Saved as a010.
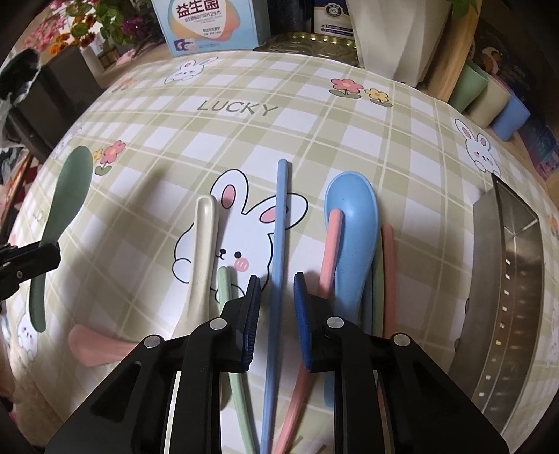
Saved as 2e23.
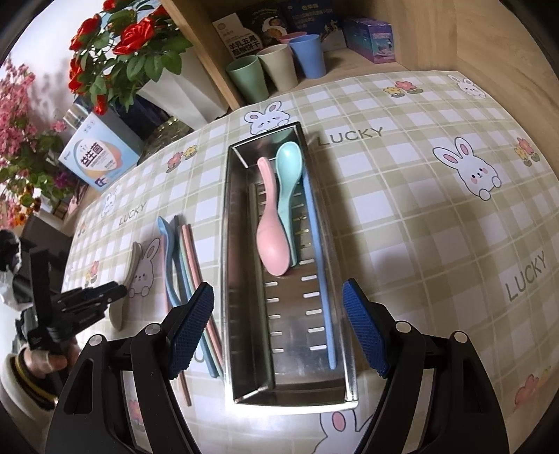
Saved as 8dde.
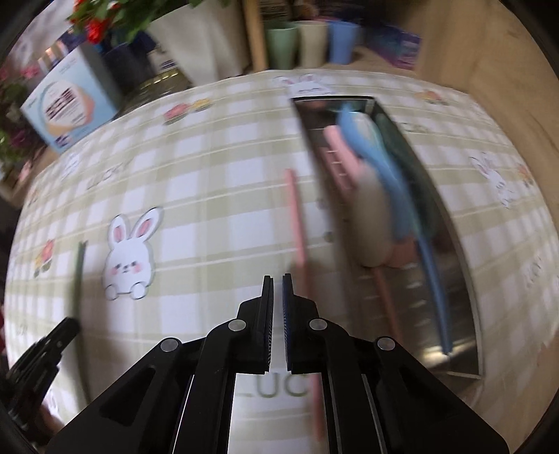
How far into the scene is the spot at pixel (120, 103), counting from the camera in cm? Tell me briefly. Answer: The camera is 36.9 cm from the spot at pixel (120, 103).
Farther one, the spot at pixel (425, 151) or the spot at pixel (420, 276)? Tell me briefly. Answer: Probably the spot at pixel (425, 151).
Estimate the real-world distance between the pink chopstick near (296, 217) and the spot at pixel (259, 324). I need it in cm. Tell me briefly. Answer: My estimate is 11.1 cm.
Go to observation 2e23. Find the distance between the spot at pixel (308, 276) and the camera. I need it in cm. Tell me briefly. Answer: 19.3 cm, roughly.
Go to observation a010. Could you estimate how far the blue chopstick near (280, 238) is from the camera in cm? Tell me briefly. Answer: 13.8 cm from the camera.
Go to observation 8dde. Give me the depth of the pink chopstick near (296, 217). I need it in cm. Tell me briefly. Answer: It's 17.6 cm away.
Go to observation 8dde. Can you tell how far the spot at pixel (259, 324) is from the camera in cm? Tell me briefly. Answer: Its depth is about 7.8 cm.
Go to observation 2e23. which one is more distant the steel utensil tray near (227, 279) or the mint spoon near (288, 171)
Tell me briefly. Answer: The mint spoon, it's more distant.
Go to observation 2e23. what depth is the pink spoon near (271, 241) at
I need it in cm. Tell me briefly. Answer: Approximately 19.5 cm.
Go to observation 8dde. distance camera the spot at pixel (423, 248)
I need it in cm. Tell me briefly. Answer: That's 14.9 cm.
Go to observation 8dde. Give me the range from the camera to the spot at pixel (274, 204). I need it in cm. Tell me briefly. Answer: Depth: 18.2 cm.
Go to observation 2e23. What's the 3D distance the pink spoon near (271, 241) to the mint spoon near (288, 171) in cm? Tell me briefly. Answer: Best guess: 9.1 cm.
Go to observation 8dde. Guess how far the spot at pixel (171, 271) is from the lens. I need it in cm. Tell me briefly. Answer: I'd estimate 16.3 cm.
